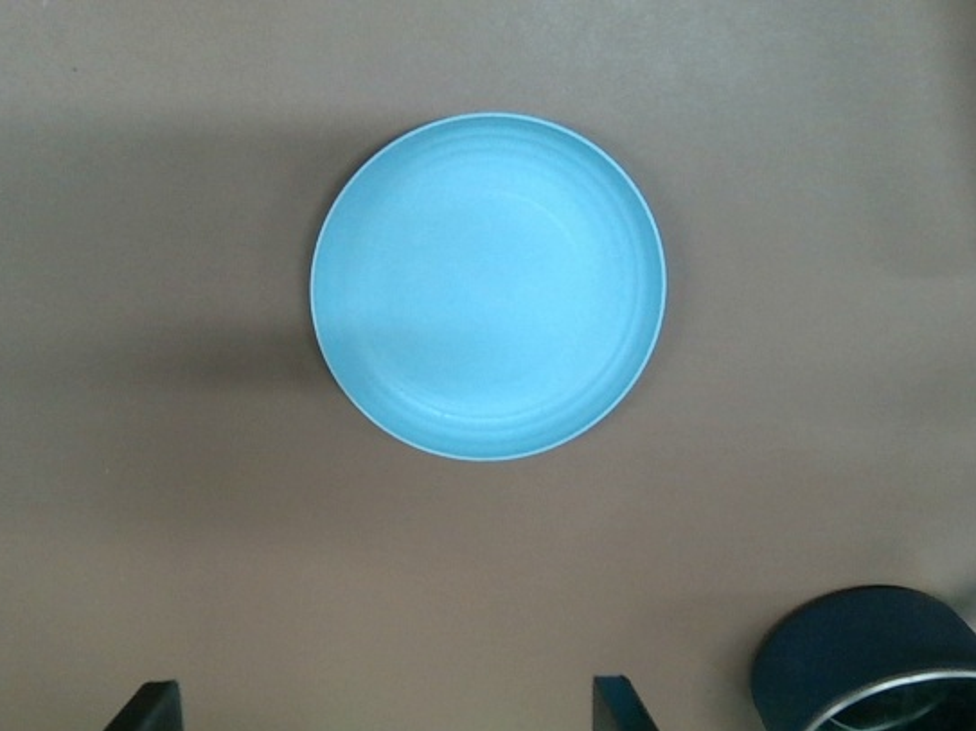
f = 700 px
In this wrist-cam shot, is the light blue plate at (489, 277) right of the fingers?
Yes.
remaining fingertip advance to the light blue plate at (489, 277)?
25.5 cm.
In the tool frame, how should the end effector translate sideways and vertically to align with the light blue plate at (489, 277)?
Right by 4.4 cm / up by 12.2 cm.
